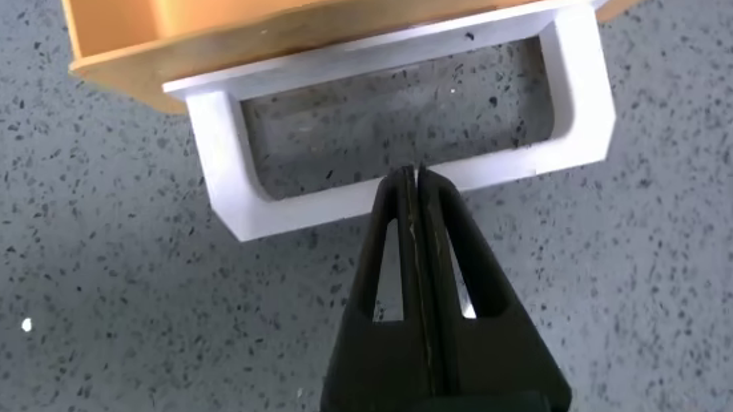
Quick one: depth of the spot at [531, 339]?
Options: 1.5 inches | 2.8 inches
2.8 inches
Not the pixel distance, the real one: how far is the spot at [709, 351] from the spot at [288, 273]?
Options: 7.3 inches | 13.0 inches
7.3 inches
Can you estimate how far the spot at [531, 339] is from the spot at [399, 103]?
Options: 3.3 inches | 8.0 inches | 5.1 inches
5.1 inches
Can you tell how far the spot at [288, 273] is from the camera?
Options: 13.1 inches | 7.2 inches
7.2 inches
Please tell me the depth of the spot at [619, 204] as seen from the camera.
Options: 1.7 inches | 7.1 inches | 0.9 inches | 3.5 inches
7.1 inches
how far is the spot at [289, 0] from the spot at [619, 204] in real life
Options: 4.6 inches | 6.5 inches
6.5 inches
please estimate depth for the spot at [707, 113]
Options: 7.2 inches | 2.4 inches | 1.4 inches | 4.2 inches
7.2 inches
